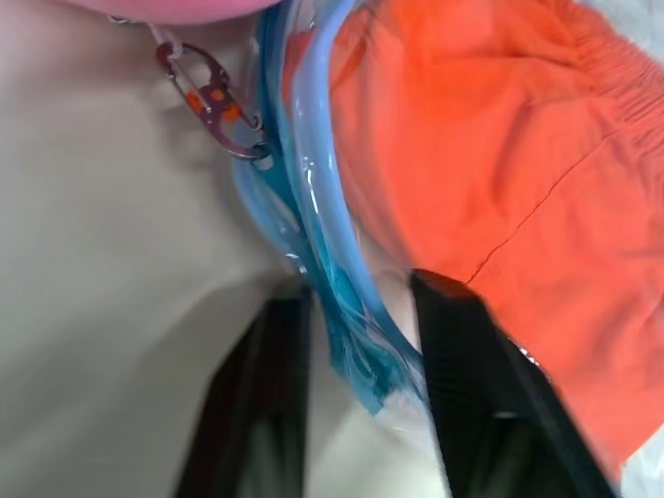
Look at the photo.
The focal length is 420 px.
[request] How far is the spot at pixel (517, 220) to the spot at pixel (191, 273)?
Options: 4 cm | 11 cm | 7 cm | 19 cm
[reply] 11 cm
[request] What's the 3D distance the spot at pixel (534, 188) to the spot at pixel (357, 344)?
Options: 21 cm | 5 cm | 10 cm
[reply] 10 cm
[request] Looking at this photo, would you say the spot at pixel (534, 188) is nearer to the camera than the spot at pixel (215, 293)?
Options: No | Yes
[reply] No
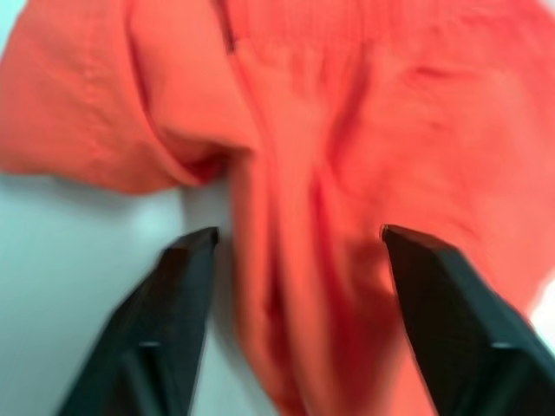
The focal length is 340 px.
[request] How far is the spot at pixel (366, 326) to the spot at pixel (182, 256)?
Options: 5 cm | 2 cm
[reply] 5 cm
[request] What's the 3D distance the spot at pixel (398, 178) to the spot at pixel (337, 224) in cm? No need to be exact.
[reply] 3 cm.
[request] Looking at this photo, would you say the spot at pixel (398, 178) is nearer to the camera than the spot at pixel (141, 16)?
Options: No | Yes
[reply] No
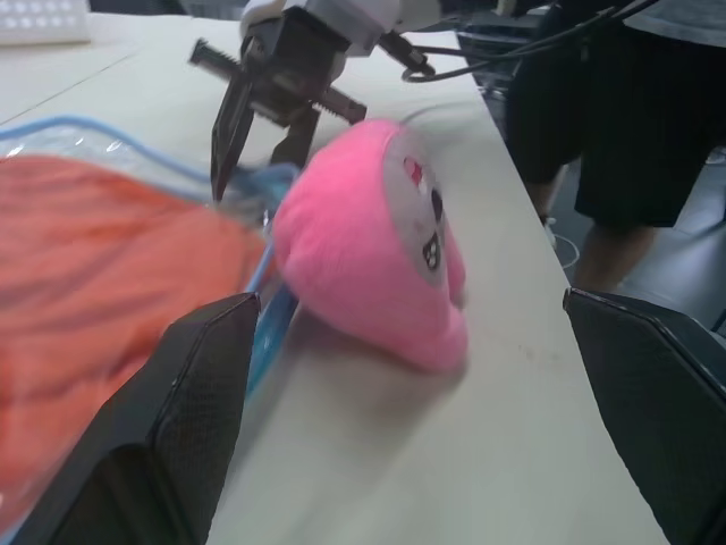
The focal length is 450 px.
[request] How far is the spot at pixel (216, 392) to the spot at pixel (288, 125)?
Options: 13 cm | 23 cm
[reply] 23 cm
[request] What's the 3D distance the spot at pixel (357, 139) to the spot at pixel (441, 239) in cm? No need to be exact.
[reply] 5 cm.
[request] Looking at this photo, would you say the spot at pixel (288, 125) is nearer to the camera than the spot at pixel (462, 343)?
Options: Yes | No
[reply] No
